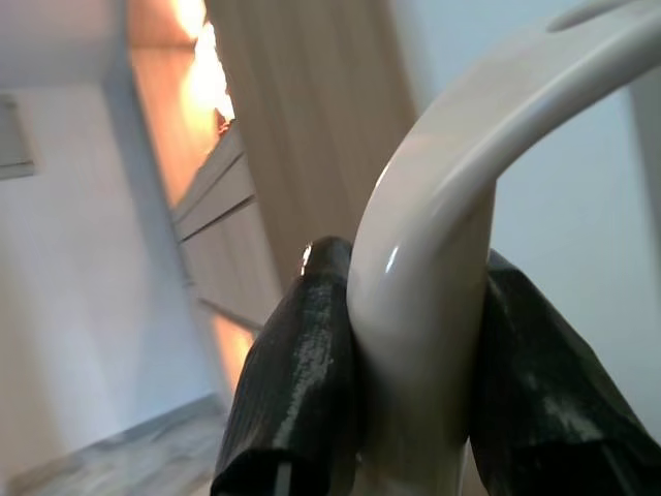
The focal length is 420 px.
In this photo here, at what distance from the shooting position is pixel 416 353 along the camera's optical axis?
61mm

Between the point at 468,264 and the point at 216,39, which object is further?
the point at 216,39

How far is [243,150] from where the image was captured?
85.9 centimetres

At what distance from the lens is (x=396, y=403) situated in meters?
0.065

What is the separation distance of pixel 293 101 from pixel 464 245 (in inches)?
35.59

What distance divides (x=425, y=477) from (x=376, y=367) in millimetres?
25

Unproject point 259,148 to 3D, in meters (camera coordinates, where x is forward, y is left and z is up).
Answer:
(0.865, 0.151, 0.201)

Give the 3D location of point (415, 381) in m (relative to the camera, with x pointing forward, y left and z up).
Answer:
(0.063, -0.013, -0.021)

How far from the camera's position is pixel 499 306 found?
0.210ft

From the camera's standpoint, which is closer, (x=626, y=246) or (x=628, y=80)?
(x=628, y=80)

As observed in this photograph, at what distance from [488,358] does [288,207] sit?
83.7cm

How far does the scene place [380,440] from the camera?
0.069 meters

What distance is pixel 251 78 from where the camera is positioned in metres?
0.866

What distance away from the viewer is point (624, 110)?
0.687m

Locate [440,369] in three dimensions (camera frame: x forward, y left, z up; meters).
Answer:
(0.062, -0.016, -0.019)

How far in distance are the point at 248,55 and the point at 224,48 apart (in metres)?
0.049

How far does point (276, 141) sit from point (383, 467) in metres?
0.858

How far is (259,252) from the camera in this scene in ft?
3.101

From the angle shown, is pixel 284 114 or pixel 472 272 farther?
pixel 284 114

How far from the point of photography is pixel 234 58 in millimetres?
855

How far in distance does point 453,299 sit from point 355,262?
0.049 ft
